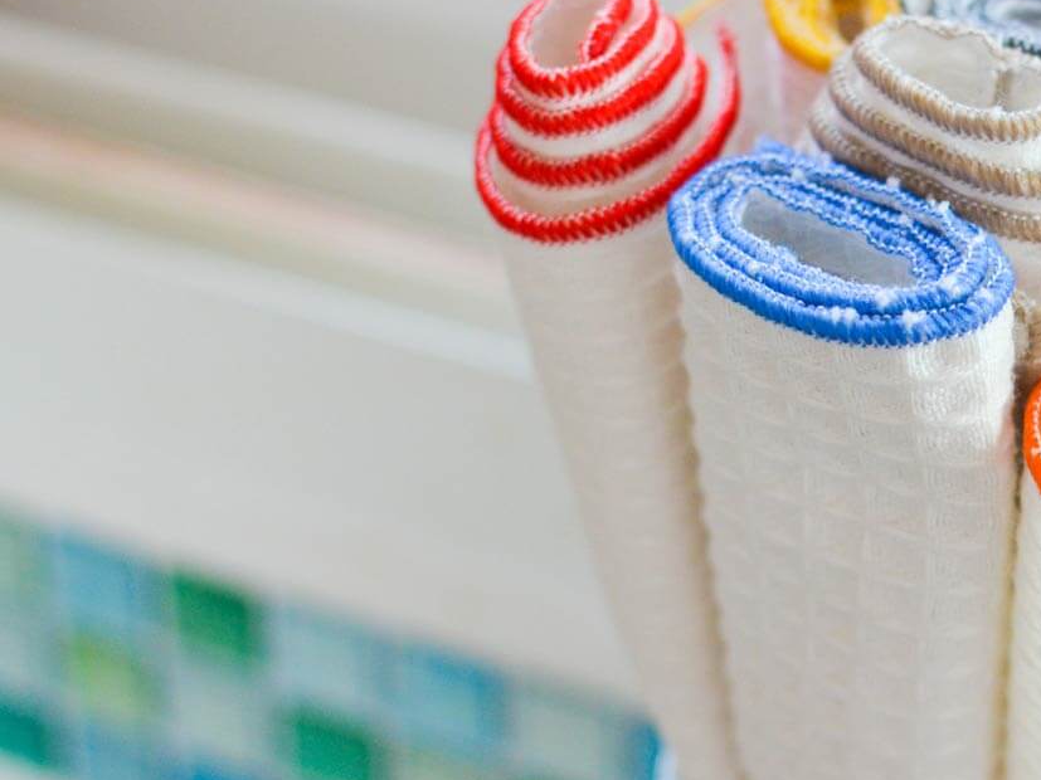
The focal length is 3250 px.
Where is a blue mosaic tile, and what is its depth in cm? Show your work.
Pixel: (569, 742)
Opposite edges: (510, 707), (635, 779)
Span in pixels = √((635 − 510)² + (779 − 707)²) = 144 px
True span ≈ 2.8 cm
Distance = focal length × true span ÷ span in pixels = 3250 × 2.8 ÷ 144 = 63.2 cm
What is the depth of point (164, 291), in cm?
60.9
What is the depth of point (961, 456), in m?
0.388
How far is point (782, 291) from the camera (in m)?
0.377
